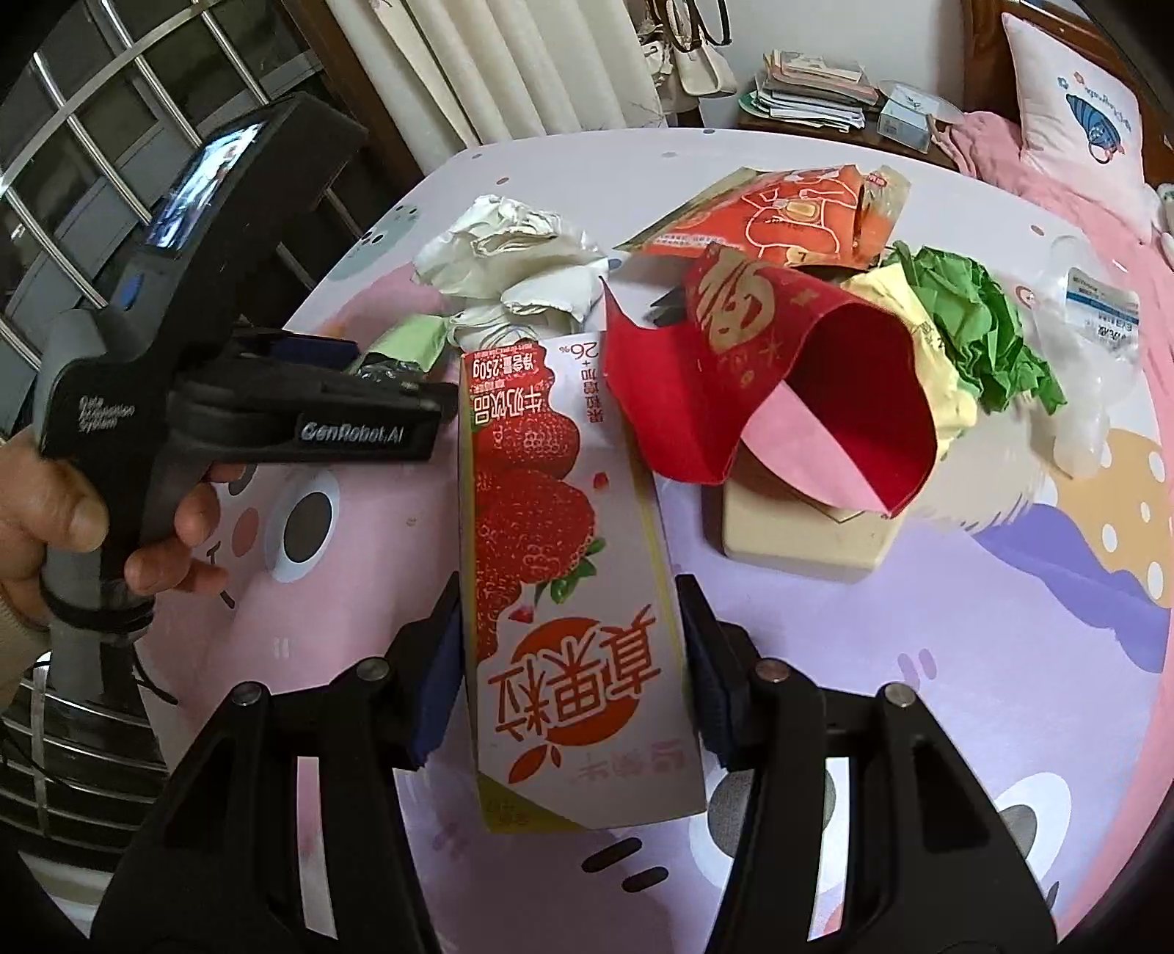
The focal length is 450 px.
width across the strawberry milk carton @ (585, 737) ... 5.0 cm.
the yellow paper @ (882, 286) z distance from camera ... 10.5 cm.
distance camera to the strawberry milk carton @ (585, 737) ... 8.6 cm.
